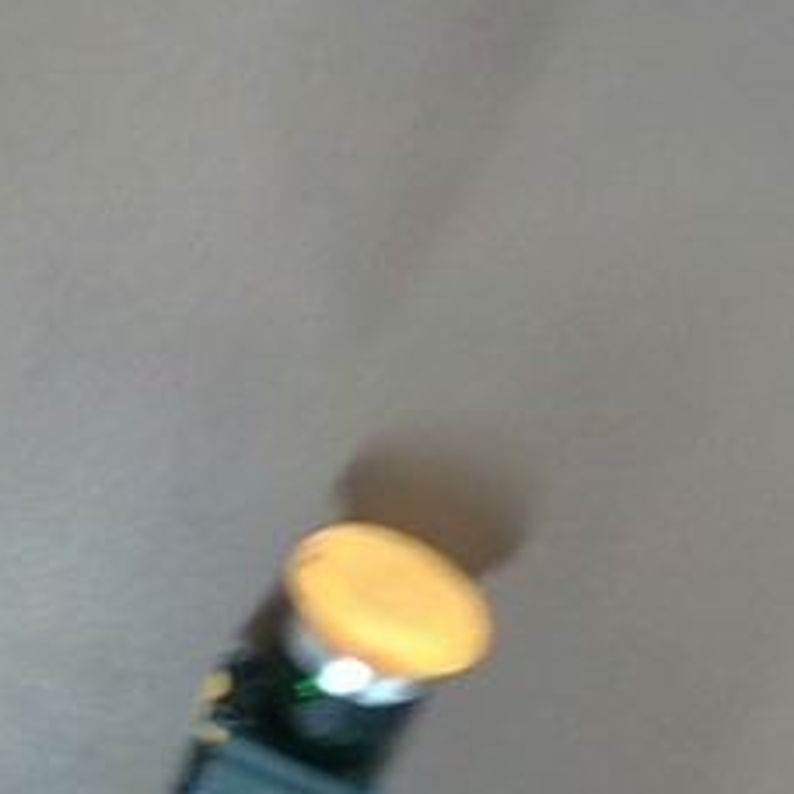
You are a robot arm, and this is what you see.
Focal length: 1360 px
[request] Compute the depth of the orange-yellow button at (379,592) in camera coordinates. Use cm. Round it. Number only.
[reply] 25
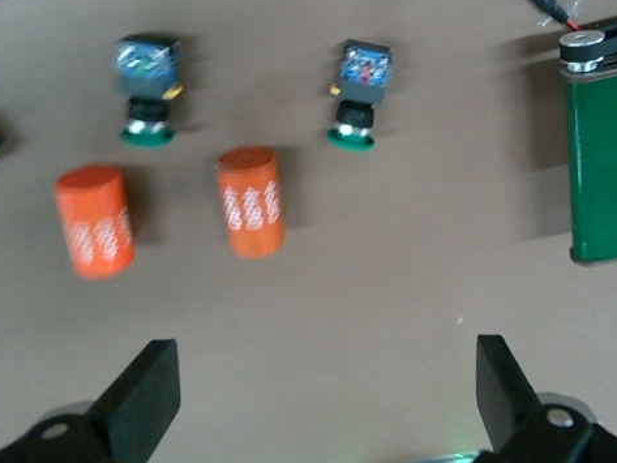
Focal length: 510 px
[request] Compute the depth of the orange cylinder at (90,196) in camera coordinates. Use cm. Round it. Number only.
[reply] 38
